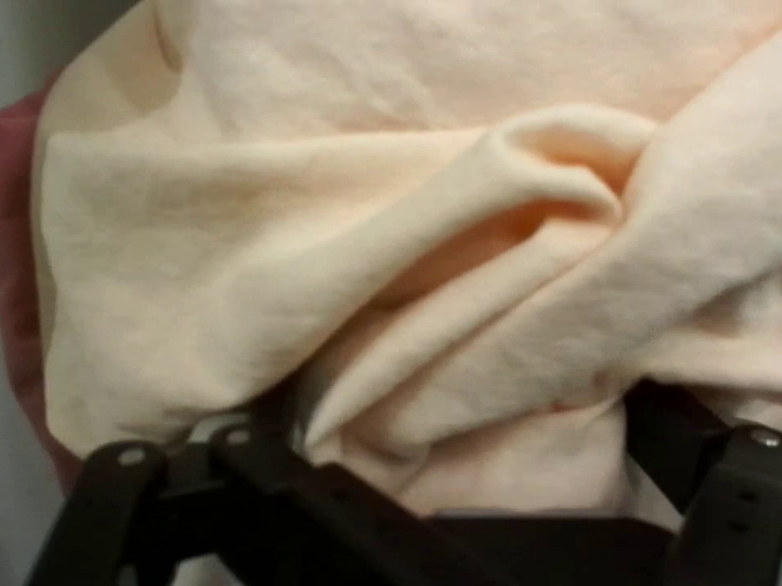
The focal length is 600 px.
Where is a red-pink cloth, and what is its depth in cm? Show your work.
Position in the image: (9, 124)
Edge pixels: (11, 105), (38, 438)
Apparent size = sqrt((38 - 11)^2 + (438 - 105)^2) = 334 px
True size ≈ 9.7 cm
Depth = focal length * true size / apparent size = 600 * 9.7 / 334 = 17.4 cm
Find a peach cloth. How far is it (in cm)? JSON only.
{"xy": [476, 208], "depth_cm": 10.3}
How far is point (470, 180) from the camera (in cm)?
10.3
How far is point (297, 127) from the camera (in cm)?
11.9
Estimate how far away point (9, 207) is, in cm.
16.4
